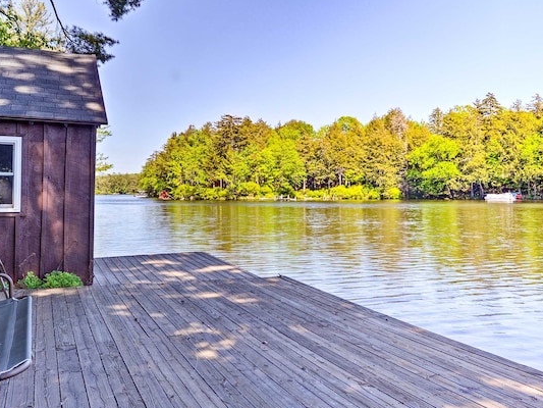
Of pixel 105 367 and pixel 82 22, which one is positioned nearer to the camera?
pixel 105 367

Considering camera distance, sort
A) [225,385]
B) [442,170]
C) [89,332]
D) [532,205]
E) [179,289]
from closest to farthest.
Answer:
[225,385]
[89,332]
[179,289]
[532,205]
[442,170]

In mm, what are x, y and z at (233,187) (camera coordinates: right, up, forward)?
(-4359, 2057, 54973)

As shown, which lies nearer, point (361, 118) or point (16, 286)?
point (16, 286)

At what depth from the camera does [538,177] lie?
161ft

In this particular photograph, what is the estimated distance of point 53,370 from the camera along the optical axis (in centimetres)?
318

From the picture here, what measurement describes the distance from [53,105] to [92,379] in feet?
14.1

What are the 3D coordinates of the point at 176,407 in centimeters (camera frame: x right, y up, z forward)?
(-52, -112, 262)

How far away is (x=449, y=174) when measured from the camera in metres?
51.2

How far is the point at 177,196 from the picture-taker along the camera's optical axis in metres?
57.3

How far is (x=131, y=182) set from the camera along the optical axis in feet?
254

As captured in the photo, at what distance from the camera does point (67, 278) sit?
5.95 metres

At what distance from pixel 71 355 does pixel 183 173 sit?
5282 centimetres

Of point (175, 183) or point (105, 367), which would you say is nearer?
point (105, 367)

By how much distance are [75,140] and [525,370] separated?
18.4ft

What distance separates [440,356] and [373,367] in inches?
23.8

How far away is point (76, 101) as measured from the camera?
20.9ft

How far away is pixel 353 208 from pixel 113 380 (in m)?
33.1

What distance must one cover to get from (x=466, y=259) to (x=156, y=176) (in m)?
54.4

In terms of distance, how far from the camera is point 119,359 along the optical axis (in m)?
3.40

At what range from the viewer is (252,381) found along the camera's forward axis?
299 cm

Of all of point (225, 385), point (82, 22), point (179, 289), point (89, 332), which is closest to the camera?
point (225, 385)

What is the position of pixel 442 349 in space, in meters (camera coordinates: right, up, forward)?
(1.34, -1.13, 3.64)
